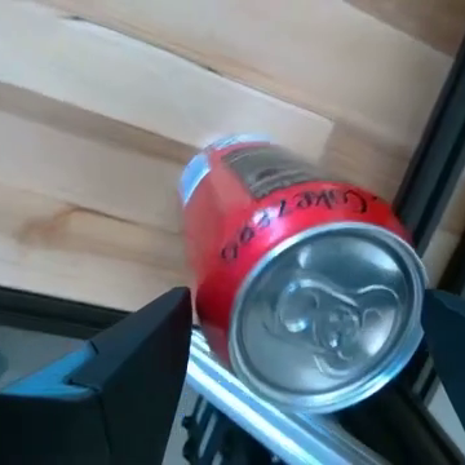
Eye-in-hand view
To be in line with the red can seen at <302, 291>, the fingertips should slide 4 mm left.
